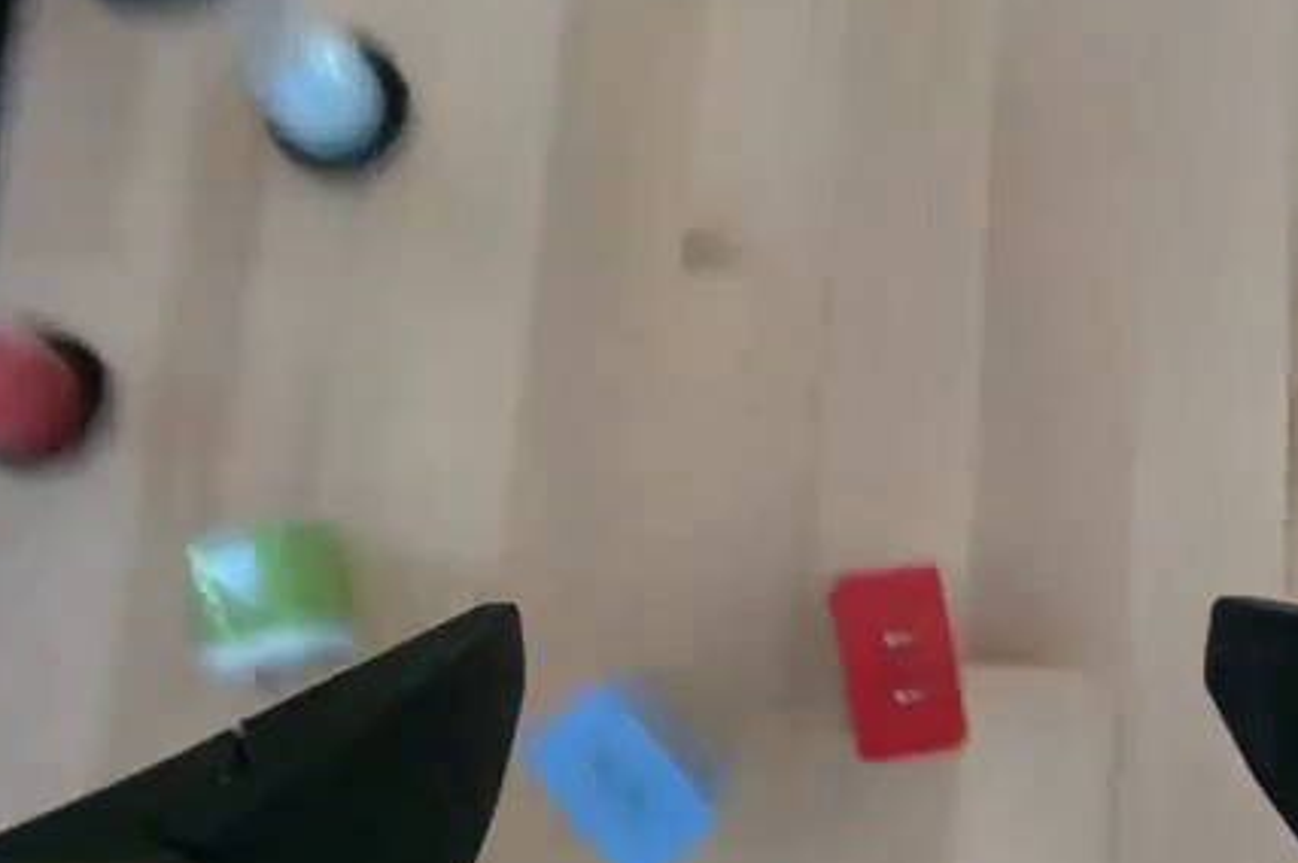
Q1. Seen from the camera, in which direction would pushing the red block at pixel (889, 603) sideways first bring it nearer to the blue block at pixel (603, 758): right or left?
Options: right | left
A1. left

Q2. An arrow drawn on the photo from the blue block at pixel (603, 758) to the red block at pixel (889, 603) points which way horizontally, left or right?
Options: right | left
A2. right

